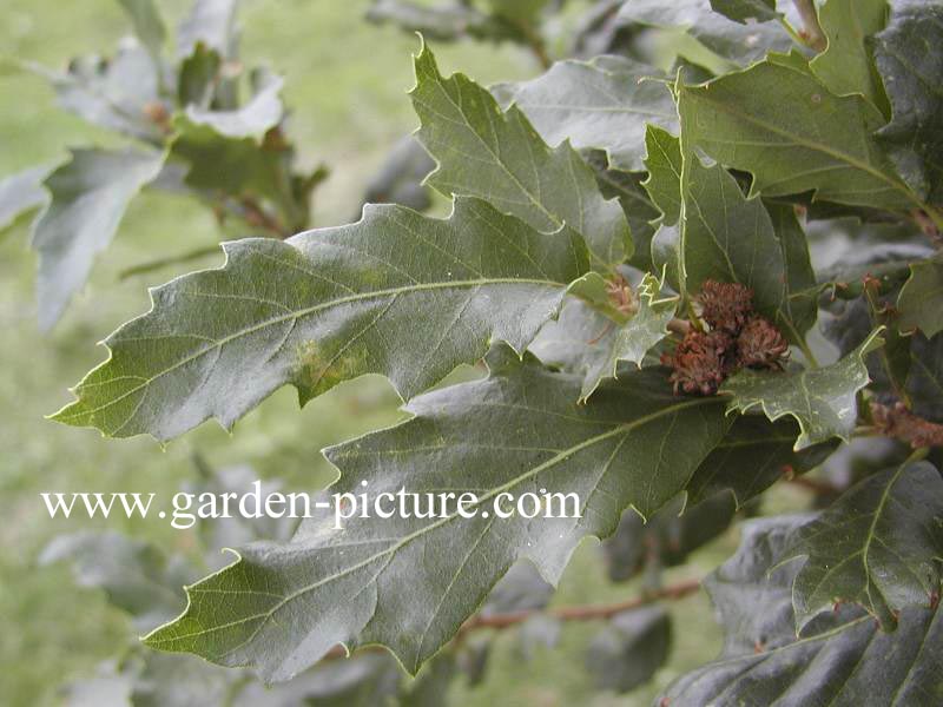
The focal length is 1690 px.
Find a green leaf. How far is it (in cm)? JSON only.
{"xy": [447, 549], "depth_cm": 26.2}
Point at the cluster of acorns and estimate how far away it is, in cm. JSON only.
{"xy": [724, 341], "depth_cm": 27.3}
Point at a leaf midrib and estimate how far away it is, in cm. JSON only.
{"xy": [436, 524], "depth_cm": 26.4}
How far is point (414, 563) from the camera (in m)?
0.261
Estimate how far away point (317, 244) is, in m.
0.258
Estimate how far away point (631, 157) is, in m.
0.290
